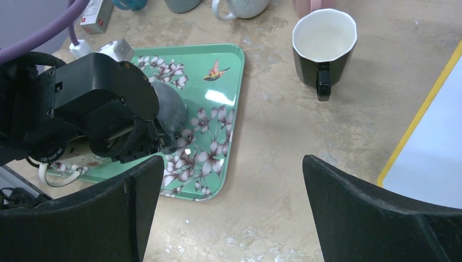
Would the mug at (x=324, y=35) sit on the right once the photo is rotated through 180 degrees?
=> No.
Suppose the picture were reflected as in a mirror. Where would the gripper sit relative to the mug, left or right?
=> Right.
